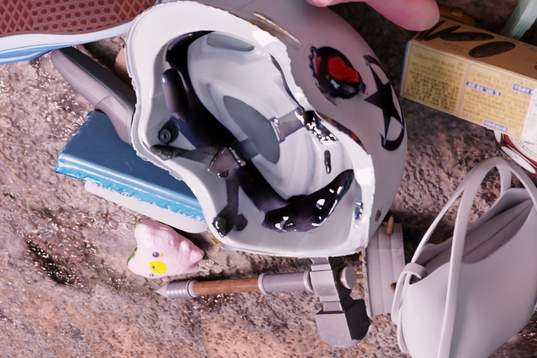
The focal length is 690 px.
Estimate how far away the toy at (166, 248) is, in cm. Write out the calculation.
Edges: (129, 257), (203, 257)
True span ≈ 9.3 cm
Apparent span = 203 − 129 = 74 px
Depth = focal length × true span / apparent span = 690 × 9.3 / 74 = 86.7 cm
